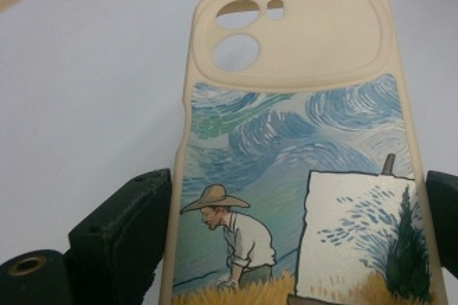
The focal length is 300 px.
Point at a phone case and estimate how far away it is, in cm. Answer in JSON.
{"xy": [301, 254], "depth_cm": 7.7}
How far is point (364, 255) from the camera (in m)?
0.077
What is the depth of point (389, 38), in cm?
10.5
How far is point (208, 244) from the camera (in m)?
0.078
